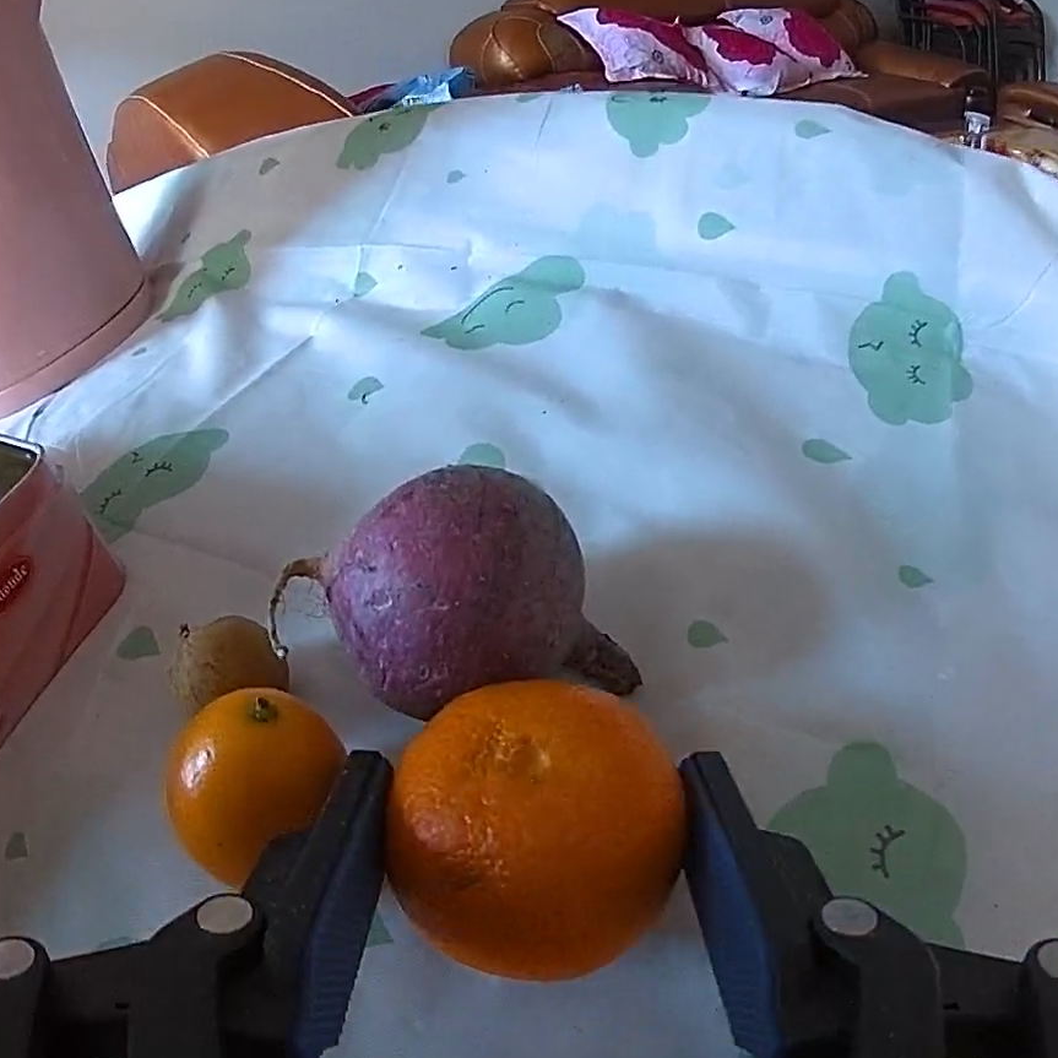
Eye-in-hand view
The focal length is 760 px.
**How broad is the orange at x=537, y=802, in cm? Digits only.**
4.3

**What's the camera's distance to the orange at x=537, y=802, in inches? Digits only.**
3.8

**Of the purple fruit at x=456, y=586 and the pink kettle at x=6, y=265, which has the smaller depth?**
purple fruit

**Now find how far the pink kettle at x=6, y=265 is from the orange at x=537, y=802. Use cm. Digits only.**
34.2

